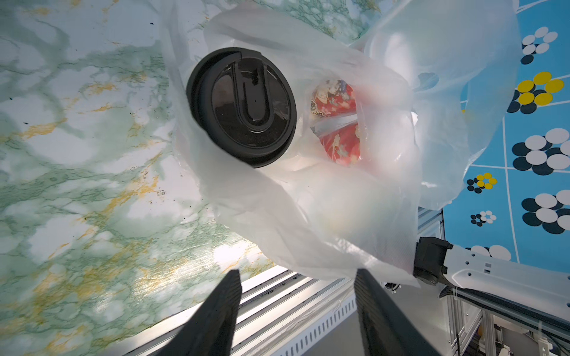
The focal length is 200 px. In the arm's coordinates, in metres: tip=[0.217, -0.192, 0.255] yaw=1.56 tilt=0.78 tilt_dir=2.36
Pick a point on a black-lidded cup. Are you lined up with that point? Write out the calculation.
Black-lidded cup: pixel (242, 106)
Where the gripper would land if lowered straight down: (201, 212)
Offset right in the picture ≈ -0.002 m
Offset up in the picture ≈ 0.098 m
Picture right, in the arm's axes = (cos(yaw), sin(yaw)) = (cos(1.56), sin(1.56)) = (0.011, 1.000)
Picture up, in the arm's axes = (-sin(yaw), cos(yaw)) = (-1.000, 0.011)
Move = offset right × picture right + offset up × picture up = -0.002 × (0.011, 1.000) + 0.098 × (-1.000, 0.011) = (-0.098, -0.001) m
Goal = tip + move = (0.217, -0.192) + (-0.098, -0.001) = (0.119, -0.193) m
Distance to move = √((-0.098)² + (-0.001)²) = 0.098 m
Lined up (within 0.02 m)? 0.098 ≥ 0.02, so no
